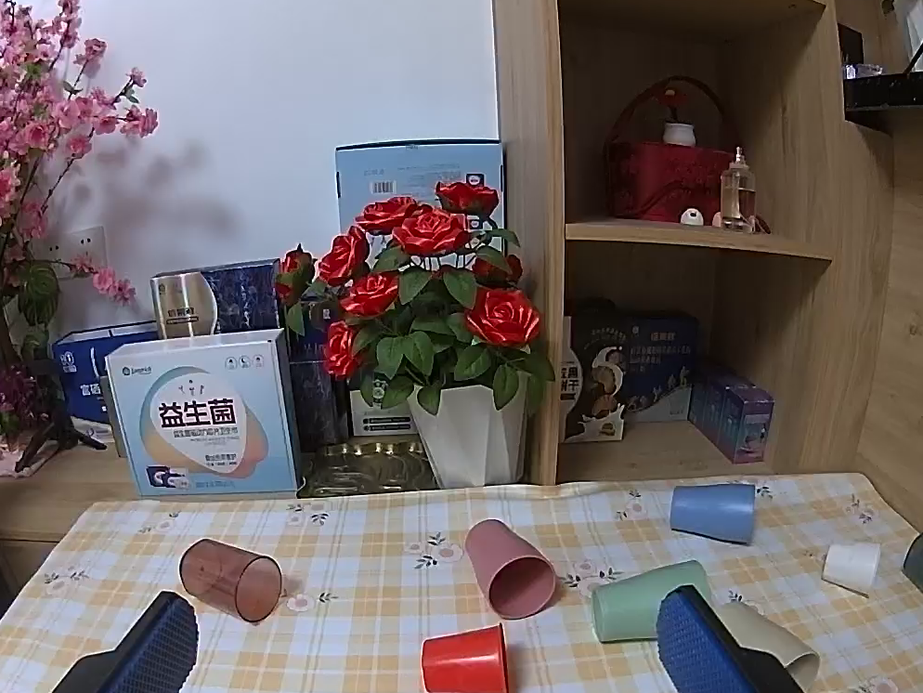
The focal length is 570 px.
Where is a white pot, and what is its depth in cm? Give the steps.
Position in the image: (475, 446)
Opposite edges: (423, 442), (524, 430)
Apparent size = sqrt((524 - 423)**2 + (442 - 430)**2) = 102 px
Physical size ~ 13.4 cm
Distance = focal length * physical size / apparent size = 570 * 13.4 / 102 = 74.9 cm
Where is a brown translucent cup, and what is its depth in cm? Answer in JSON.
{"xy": [223, 576], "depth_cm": 52.2}
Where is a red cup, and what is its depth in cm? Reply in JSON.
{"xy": [461, 664], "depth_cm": 42.7}
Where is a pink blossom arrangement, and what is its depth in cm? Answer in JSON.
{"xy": [6, 111], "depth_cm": 65.0}
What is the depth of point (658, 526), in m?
0.674
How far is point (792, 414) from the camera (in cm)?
76.6
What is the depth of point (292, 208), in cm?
95.2
